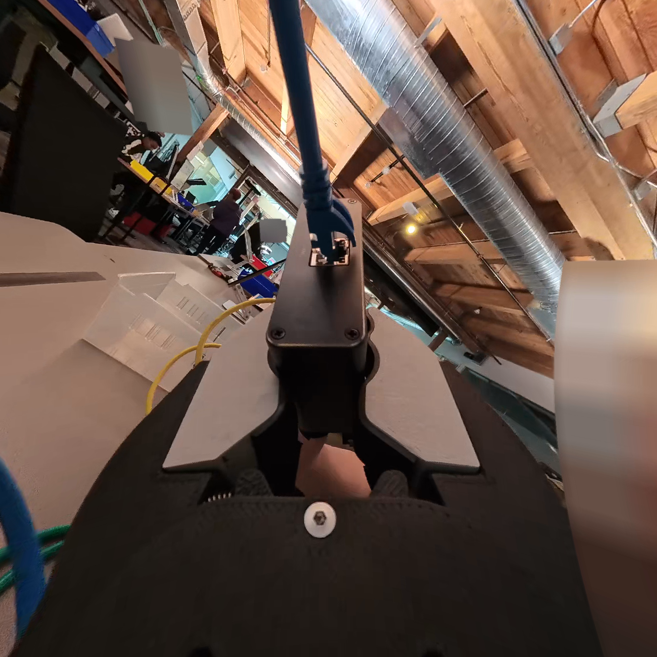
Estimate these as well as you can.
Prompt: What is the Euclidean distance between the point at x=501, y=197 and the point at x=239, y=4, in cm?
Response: The distance is about 468 centimetres.

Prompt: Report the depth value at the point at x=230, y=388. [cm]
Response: It's about 8 centimetres away.

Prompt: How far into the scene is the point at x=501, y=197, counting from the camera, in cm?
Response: It's about 239 centimetres away.

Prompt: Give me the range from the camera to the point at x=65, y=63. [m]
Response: About 2.22 metres from the camera.

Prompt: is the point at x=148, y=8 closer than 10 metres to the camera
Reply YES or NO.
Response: YES.

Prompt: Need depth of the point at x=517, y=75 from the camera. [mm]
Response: That's 1786 millimetres.

